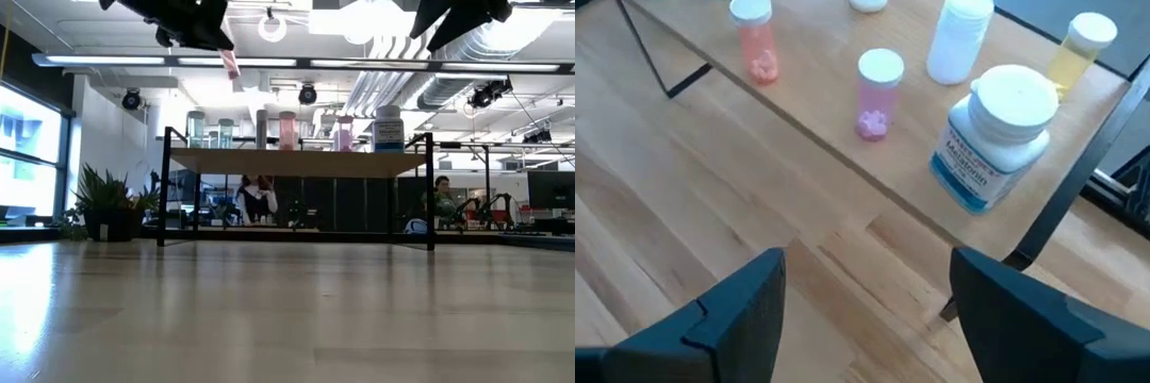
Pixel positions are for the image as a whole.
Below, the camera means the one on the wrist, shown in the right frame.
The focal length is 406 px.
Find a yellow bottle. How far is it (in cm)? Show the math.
Position in the image: (1084, 50)
Edge pixels: (1061, 42), (1089, 64)
Apparent size = √((1089 − 1061)² + (64 − 42)²) = 36 px
Actual size ≈ 2.3 cm
Distance from the camera = focal length × actual size ÷ apparent size = 406 × 2.3 ÷ 36 = 25.9 cm
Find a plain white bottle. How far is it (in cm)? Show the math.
Position in the image: (959, 34)
Edge pixels: (936, 28), (982, 44)
Apparent size = √((982 − 936)² + (44 − 28)²) = 49 px
Actual size ≈ 3.3 cm
Distance from the camera = focal length × actual size ÷ apparent size = 406 × 3.3 ÷ 49 = 27.3 cm
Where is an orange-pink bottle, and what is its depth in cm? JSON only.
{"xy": [752, 34], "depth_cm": 26.4}
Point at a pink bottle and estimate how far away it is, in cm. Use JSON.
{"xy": [877, 91], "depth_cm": 23.5}
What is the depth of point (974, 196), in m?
0.241
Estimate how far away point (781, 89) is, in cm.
30.2
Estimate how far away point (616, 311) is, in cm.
36.9
